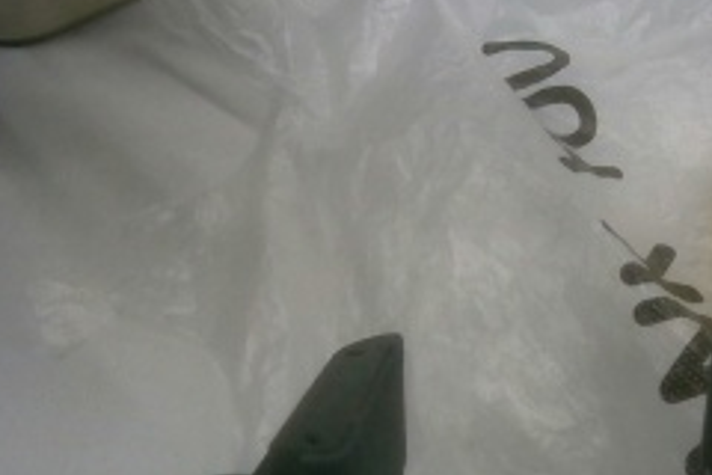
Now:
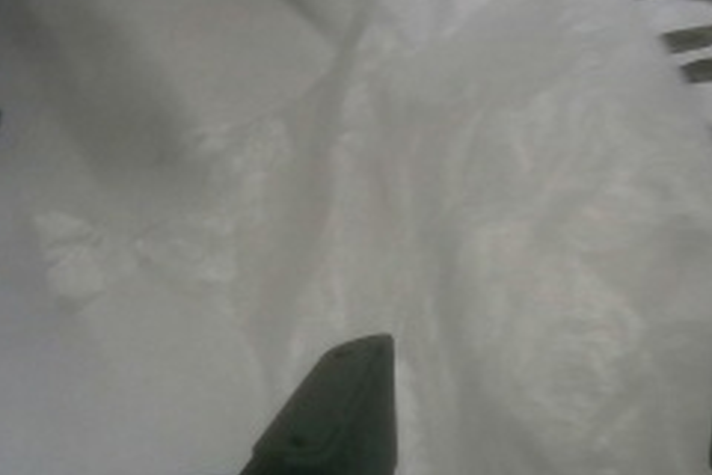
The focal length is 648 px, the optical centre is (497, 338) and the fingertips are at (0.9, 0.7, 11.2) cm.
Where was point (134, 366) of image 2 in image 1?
[120, 388]
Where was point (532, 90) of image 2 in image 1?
[406, 124]
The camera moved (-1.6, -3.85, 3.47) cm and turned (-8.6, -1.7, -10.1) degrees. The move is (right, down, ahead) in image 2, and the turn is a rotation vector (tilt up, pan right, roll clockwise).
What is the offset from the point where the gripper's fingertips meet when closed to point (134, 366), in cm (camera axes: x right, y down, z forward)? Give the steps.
Same point in image 1: (120, 388)
Lens distortion: small
With the camera's turn undone = (120, 388) rotated by (8.6, 1.7, 10.1) degrees = (148, 226)
Shift in y = 226 - 366 = -140 px
Pixels from centre = 226 - 338 = -112 px
Depth = (focal length · move down - pixels from centre · move ahead) / shift = (648 · (-3.85) - (-112) · 3.47) / (-140) = (-2494.8 - (-388.64)) / (-140) = -2106.16 / (-140) = 15.0 cm
Right of the camera = (x - centre x) · depth / focal length = (134 - 497) · 15.0 / 648 = -8.4 cm
Down from the camera = (y - centre y) · depth / focal length = (366 - 338) · 15.0 / 648 = 0.6 cm
Offset = (right, down, depth) - fingertips = (-8.4, 0.6, 15.0) - (0.9, 0.7, 11.2) = (-9.3, -0.1, 3.8) cm
Would closing now pinch that exact spot? no
